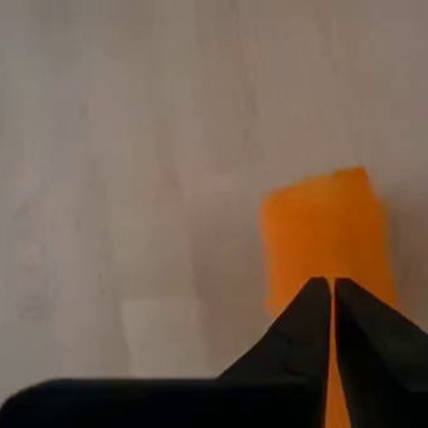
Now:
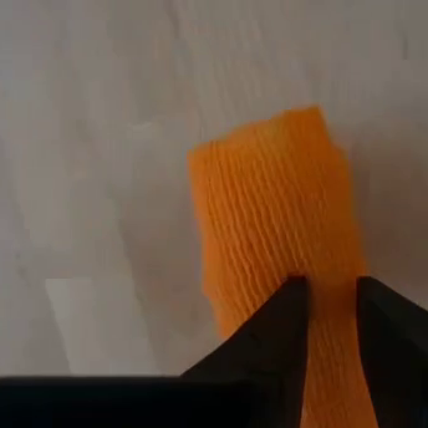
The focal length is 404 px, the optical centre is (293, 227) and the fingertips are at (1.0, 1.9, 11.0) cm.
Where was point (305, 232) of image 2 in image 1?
[350, 265]
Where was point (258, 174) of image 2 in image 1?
[314, 217]
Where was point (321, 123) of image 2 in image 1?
[365, 179]
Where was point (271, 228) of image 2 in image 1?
[323, 261]
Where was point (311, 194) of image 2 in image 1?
[355, 235]
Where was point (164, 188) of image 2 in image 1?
[233, 227]
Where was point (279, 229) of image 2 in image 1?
[330, 262]
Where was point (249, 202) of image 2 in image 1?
[306, 239]
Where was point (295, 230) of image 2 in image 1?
[343, 264]
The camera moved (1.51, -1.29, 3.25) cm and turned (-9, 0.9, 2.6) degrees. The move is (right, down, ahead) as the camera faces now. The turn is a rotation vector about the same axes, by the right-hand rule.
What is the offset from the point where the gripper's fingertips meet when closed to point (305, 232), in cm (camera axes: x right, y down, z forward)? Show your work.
In image 1: (350, 265)
Lens distortion: small
Without the rotation = (350, 265) rotated by (9, -0.9, -2.6) degrees = (344, 199)
Parallax in x = 344 - 305 = 39 px
Pixels from centre = 344 - 293 = 51 px
Depth = (focal length * move right - pixels from centre * move ahead) / parallax = (404 * 1.51 - 51 * 3.25) / 39 = (610.04 - 165.75) / 39 = 444.29 / 39 = 11.4 cm
Right of the camera = (x - centre x) * depth / focal length = (305 - 293) * 11.4 / 404 = 0.3 cm
Down from the camera = (y - centre y) * depth / focal length = (232 - 227) * 11.4 / 404 = 0.1 cm
From the fingertips = (right, down, depth) - fingertips = (0.3, 0.1, 11.4) - (1.0, 1.9, 11.0) = (-0.7, -1.8, 0.4) cm
If I closed now, would that point be between the fingertips? maybe
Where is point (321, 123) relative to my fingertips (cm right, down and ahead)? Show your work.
In image 1: (365, 179)
Lens distortion: small
Without the rotation = (365, 179) rotated by (9, -0.9, -2.6) degrees = (357, 110)
Parallax in x = 357 - 321 = 36 px
Pixels from centre = 357 - 293 = 64 px
Depth = (focal length * move right - pixels from centre * move ahead) / parallax = (404 * 1.51 - 64 * 3.25) / 36 = (610.04 - 208) / 36 = 402.04 / 36 = 11.2 cm
Right of the camera = (x - centre x) * depth / focal length = (321 - 293) * 11.2 / 404 = 0.8 cm
Down from the camera = (y - centre y) * depth / focal length = (123 - 227) * 11.2 / 404 = -2.9 cm
From the fingertips = (right, down, depth) - fingertips = (0.8, -2.9, 11.2) - (1.0, 1.9, 11.0) = (-0.2, -4.8, 0.2) cm
If I closed now, would that point be between the fingertips? no
